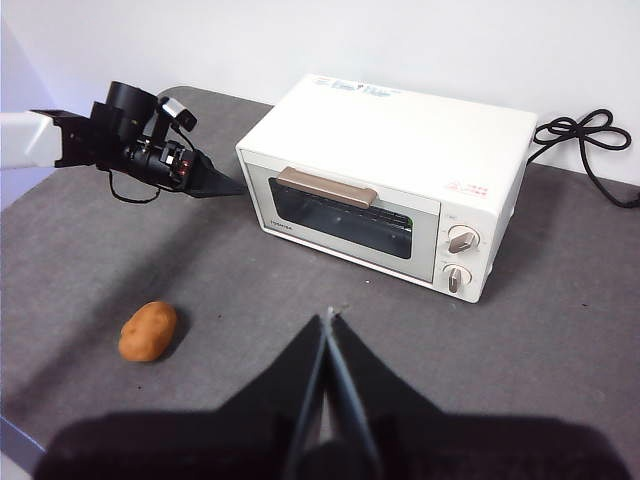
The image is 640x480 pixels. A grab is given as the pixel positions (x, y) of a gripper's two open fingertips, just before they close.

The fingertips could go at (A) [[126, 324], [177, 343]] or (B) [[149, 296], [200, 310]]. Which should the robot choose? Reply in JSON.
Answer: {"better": "A", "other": "slips"}

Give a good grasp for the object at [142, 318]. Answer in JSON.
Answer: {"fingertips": [[116, 348], [172, 347]]}

